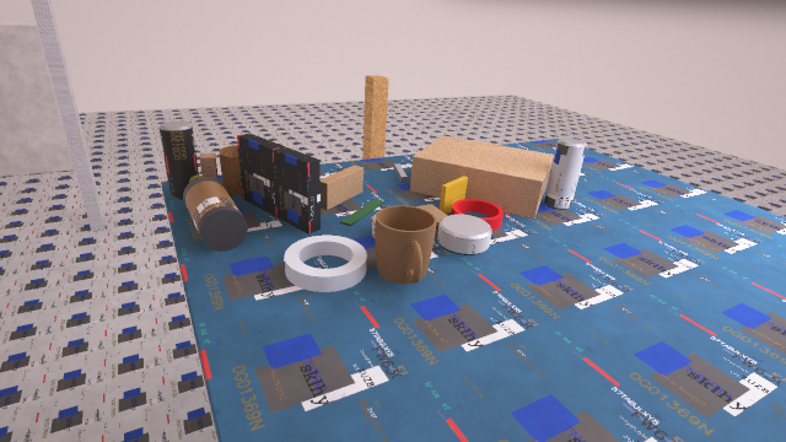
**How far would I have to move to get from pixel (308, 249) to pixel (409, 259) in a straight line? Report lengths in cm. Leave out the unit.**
15.7

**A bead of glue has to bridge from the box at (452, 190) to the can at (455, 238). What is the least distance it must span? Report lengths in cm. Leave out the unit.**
5.9

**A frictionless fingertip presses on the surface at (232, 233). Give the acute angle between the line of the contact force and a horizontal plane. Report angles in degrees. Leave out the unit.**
0

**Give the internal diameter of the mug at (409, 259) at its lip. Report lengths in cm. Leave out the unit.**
7.7

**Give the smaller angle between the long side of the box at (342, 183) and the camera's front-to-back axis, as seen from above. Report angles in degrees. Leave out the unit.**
29

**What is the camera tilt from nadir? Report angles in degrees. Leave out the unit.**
64

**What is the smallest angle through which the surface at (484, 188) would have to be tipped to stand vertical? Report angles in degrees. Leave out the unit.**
0

